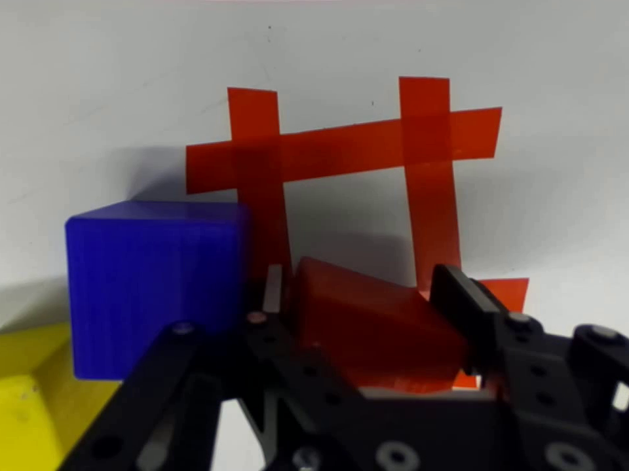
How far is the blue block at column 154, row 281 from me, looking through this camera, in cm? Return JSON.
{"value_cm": 12.5}
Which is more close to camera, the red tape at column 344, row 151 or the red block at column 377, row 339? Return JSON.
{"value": "red block"}
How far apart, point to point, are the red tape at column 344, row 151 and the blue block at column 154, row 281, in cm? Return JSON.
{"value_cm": 8.6}
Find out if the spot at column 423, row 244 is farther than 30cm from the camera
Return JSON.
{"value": false}
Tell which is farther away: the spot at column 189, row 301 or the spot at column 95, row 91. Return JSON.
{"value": "spot at column 95, row 91"}
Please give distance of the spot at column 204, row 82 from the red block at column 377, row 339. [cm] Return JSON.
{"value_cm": 11.0}
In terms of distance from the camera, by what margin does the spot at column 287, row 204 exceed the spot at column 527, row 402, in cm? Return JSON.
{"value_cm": 8.7}
